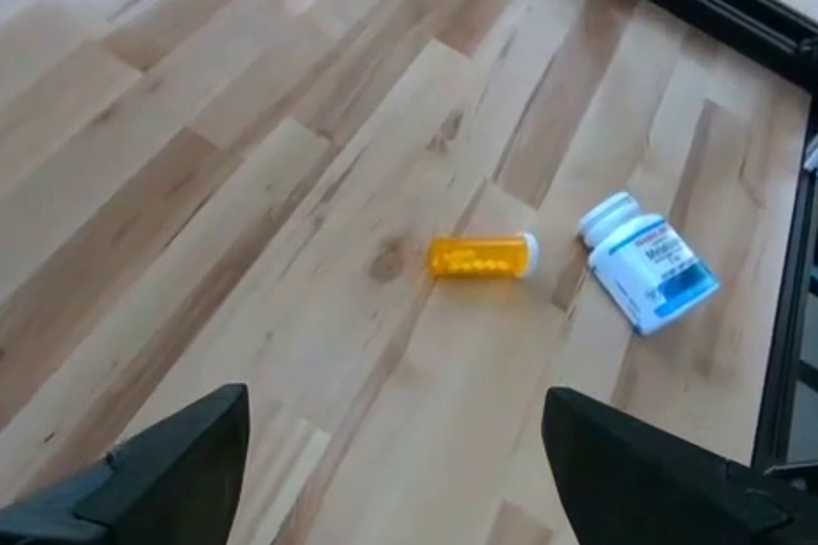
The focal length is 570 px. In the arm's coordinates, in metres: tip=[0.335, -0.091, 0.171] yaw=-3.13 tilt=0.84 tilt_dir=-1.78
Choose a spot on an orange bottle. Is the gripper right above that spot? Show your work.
Orange bottle: pixel (482, 258)
Going straight down, the gripper lands at: (288, 527)
Error right in the picture ~ 0.106 m
Error up in the picture ~ 0.153 m
Picture right, in the arm's axes = (cos(yaw), sin(yaw)) = (cos(-3.13), sin(-3.13)) = (-1.000, -0.012)
Picture up, in the arm's axes = (-sin(yaw), cos(yaw)) = (0.012, -1.000)
Move = error right * picture right + error up * picture up = 0.106 * (-1.000, -0.012) + 0.153 * (0.012, -1.000) = (-0.104, -0.154) m
New position = tip + move = (0.335, -0.091) + (-0.104, -0.154) = (0.231, -0.245) m
Length of the move = sqrt((-0.104)**2 + (-0.154)**2) = 0.186 m
Lined up (within 0.02 m)? 0.186 >= 0.02, so no
